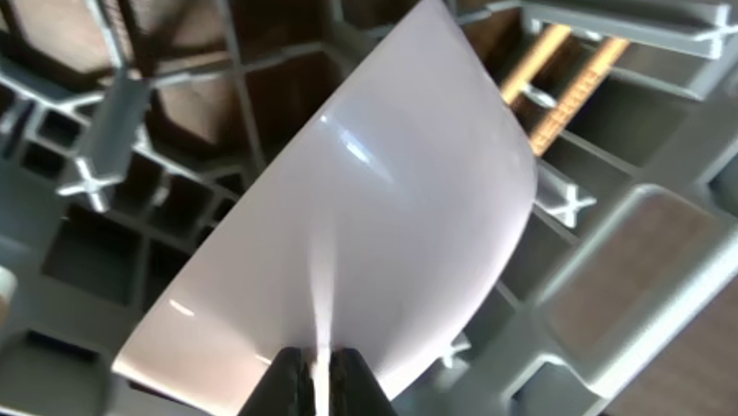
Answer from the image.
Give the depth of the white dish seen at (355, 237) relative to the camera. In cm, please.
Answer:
9.2 centimeters
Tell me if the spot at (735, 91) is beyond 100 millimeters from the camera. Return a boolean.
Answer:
true
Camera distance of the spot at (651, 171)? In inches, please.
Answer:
7.5 inches
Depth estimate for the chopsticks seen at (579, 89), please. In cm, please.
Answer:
21.5 centimeters
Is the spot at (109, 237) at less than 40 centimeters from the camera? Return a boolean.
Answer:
true
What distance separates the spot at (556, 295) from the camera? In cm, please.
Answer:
20.0 centimeters
